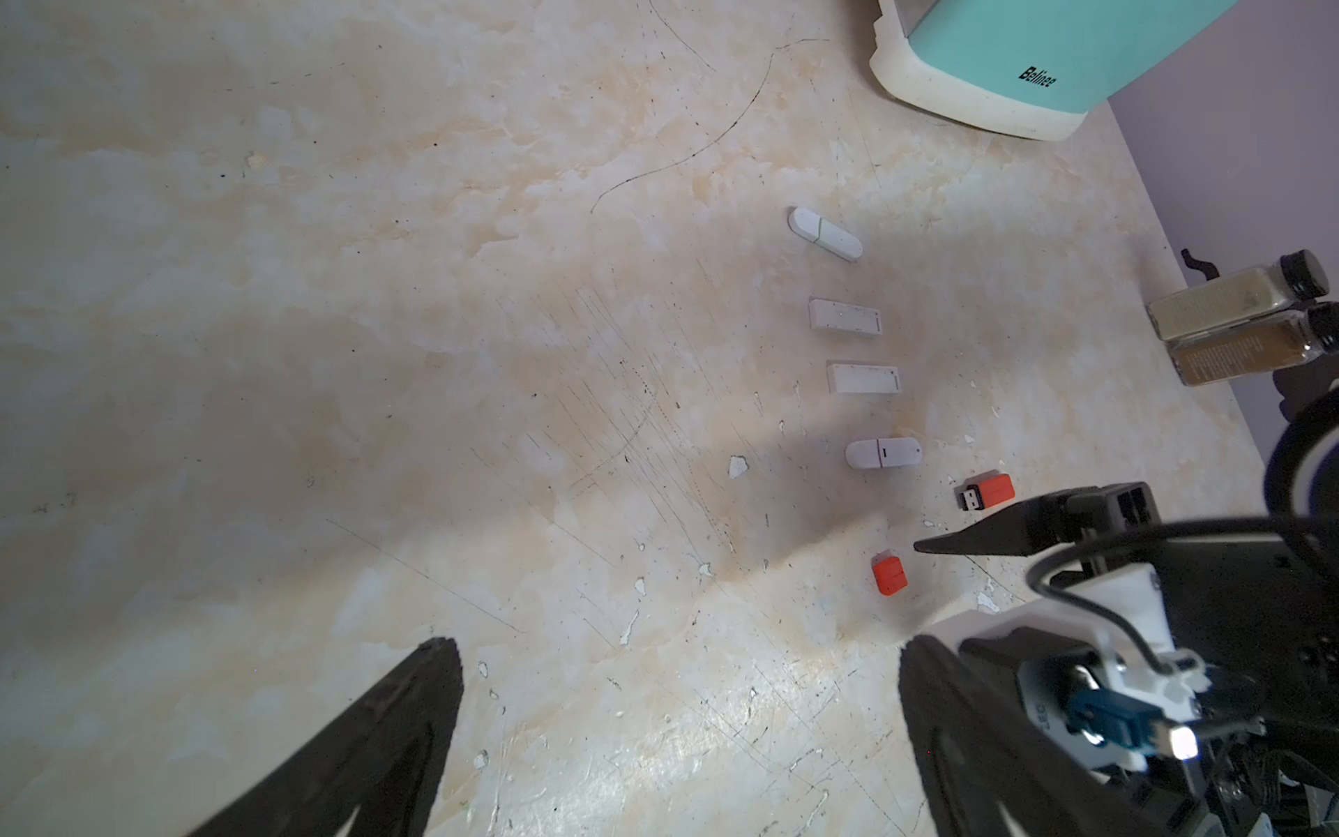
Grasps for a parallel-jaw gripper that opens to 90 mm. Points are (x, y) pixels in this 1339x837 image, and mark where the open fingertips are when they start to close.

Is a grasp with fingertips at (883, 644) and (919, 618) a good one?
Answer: No

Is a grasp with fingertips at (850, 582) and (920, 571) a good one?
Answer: Yes

